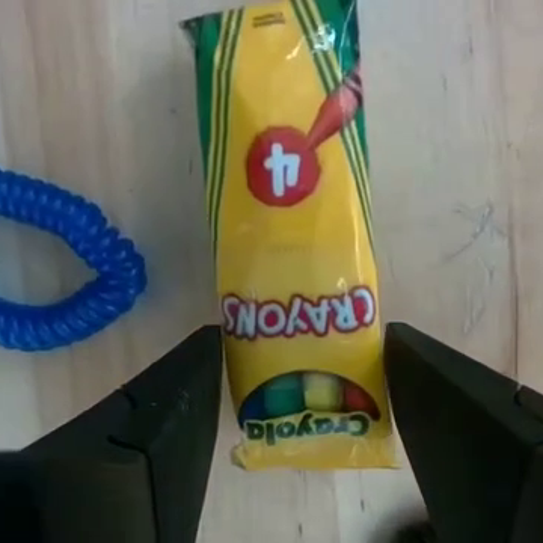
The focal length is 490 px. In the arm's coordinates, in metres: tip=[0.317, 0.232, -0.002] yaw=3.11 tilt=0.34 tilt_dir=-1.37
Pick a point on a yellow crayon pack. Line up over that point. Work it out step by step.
Yellow crayon pack: pixel (293, 227)
Spot straight below the gripper: (315, 352)
Offset right in the image ≈ -0.005 m
Offset up in the image ≈ 0.027 m
Image right, in the arm's axes = (cos(yaw), sin(yaw)) = (cos(3.11), sin(3.11)) = (-1.000, 0.032)
Image up, in the arm's axes = (-sin(yaw), cos(yaw)) = (-0.032, -1.000)
Move = offset right · image right + offset up · image up = -0.005 · (-1.000, 0.032) + 0.027 · (-0.032, -1.000) = (0.004, -0.027) m
Target = tip + move = (0.317, 0.232) + (0.004, -0.027) = (0.321, 0.205) m
Length of the move = √(0.004² + (-0.027)²) = 0.027 m
Lined up before moving (within 0.02 m)? 0.027 ≥ 0.02, so no
